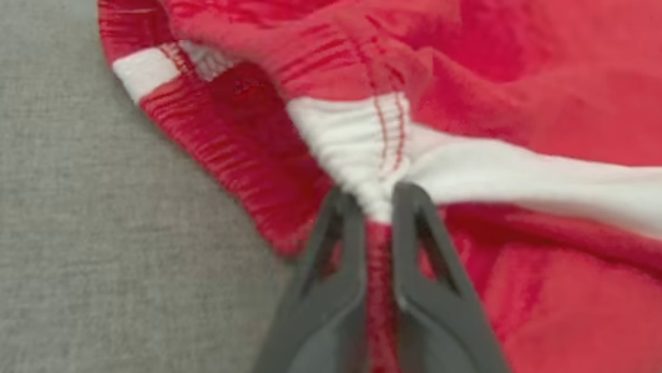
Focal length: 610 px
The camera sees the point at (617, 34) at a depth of 0.193 m.
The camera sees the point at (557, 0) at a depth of 0.191 m.
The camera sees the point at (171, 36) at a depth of 0.185 m.
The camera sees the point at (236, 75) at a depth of 0.163 m.
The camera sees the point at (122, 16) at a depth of 0.188 m.
